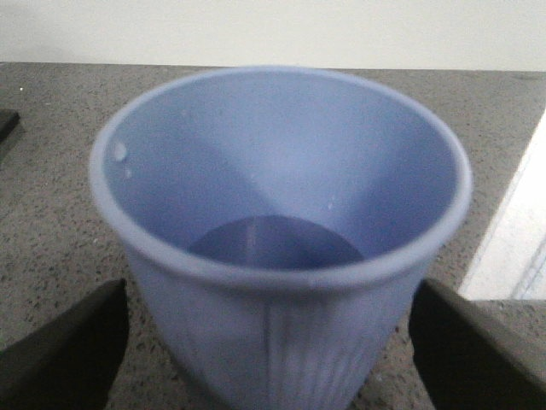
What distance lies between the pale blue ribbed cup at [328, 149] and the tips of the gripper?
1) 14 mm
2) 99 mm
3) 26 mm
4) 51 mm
4
